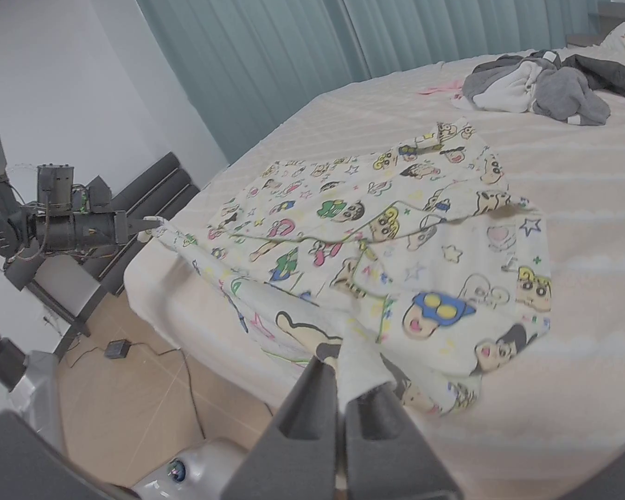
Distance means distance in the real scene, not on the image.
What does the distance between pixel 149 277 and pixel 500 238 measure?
2.122 feet

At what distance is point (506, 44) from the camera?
2.618 ft

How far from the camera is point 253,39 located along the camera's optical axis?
53.24 inches

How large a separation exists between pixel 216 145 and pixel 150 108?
0.742 m

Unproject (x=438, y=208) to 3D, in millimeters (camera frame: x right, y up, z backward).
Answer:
(150, 47, -258)

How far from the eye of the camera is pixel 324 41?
1226mm

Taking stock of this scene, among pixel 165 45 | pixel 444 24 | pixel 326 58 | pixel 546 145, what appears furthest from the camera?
pixel 165 45

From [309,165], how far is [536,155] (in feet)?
1.447

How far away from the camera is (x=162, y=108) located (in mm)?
1744

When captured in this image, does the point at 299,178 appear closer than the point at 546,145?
No

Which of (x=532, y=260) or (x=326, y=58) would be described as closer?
(x=532, y=260)

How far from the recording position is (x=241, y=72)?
5.205 ft

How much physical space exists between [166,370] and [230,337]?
0.879 meters

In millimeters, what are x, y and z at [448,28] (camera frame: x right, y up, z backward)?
(760, 1252, -886)

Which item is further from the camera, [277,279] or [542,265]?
[277,279]

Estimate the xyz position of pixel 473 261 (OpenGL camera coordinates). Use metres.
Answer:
(0.153, -0.014, -0.199)

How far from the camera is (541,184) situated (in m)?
0.218

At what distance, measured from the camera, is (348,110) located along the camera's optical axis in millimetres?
772

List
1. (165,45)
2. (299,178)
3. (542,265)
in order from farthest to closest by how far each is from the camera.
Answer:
(165,45)
(299,178)
(542,265)

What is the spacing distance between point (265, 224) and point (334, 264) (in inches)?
7.45

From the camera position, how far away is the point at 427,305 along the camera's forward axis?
187 mm

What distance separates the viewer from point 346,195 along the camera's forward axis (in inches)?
15.26

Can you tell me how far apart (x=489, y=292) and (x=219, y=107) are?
2402mm
